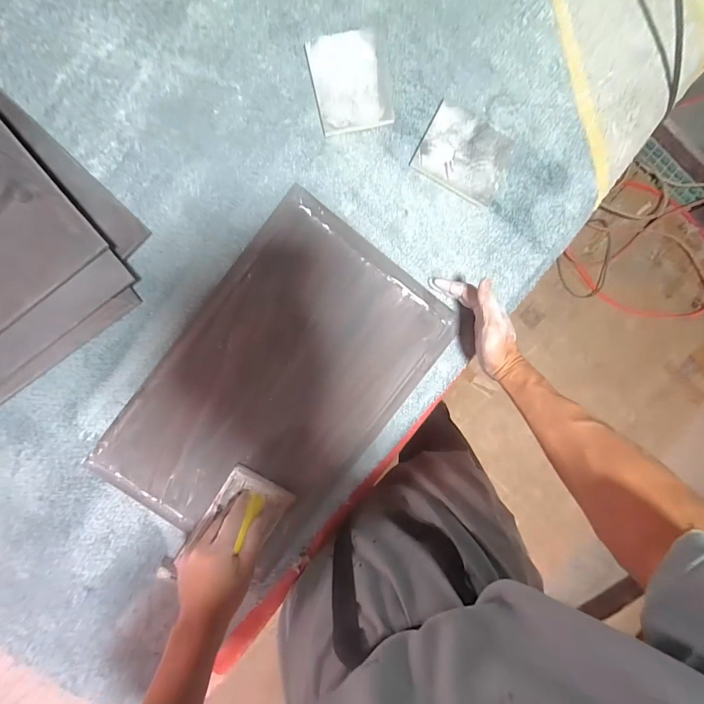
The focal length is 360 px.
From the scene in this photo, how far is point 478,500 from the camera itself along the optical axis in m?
0.51

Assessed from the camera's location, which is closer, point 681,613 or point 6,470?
point 681,613

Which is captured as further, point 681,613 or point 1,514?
point 1,514

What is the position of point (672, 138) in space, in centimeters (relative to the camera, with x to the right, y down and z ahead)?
(124.4, -82.6, 139.0)

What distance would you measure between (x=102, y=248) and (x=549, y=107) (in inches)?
25.10

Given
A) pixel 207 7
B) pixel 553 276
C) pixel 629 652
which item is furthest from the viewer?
pixel 553 276

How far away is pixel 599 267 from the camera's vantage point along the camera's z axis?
54.18 inches

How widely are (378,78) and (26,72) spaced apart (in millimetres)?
458

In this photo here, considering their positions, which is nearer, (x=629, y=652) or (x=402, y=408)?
(x=629, y=652)

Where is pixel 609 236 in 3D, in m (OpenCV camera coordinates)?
(1.011, -0.455, 1.409)

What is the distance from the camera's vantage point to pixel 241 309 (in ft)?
1.61

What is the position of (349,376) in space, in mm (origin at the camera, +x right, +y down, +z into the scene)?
(-4, 35, 509)

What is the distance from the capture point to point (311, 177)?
1.641 ft

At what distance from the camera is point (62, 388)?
0.49 metres

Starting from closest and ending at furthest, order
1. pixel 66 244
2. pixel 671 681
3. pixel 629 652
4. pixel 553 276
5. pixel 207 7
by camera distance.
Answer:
1. pixel 671 681
2. pixel 629 652
3. pixel 66 244
4. pixel 207 7
5. pixel 553 276

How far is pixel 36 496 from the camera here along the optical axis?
1.658 ft

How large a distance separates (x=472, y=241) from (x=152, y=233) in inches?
17.71

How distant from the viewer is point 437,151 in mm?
498

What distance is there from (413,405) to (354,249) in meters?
0.24

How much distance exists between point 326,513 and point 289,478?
8.6 centimetres

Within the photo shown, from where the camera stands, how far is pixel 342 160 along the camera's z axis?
1.652ft

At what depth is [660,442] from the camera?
1497 mm

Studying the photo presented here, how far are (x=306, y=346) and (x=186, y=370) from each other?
0.17 m
